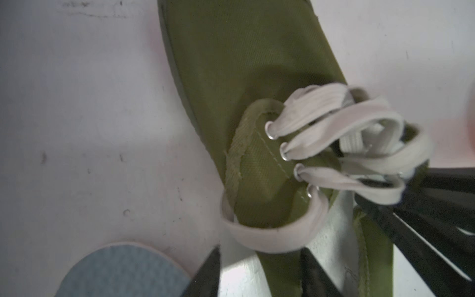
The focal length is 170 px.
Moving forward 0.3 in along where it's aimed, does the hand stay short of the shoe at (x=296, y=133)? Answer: Yes.
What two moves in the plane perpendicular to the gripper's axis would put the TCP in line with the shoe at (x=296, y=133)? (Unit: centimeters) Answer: 2.5 cm right; 5.9 cm up.
